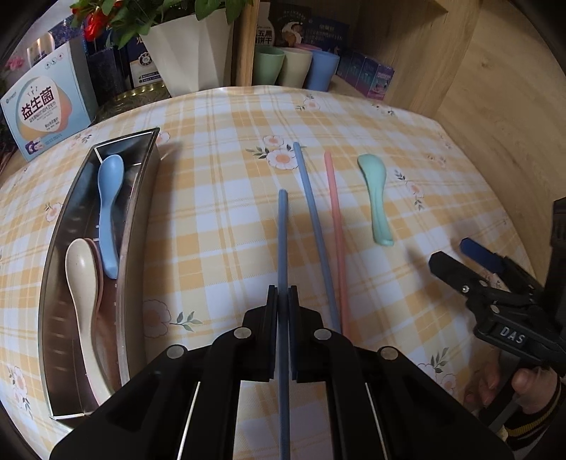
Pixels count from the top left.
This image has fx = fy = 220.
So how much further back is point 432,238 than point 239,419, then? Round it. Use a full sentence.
Behind point 239,419, at a greater camera distance, sits point 432,238, by 10 centimetres.
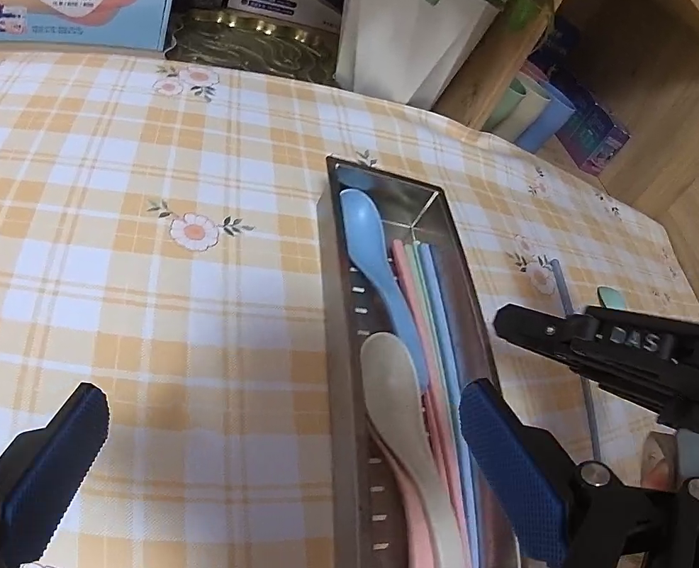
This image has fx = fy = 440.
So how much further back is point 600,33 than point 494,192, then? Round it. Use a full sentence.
Behind point 494,192, at a greater camera distance, sits point 600,33, by 24 centimetres.
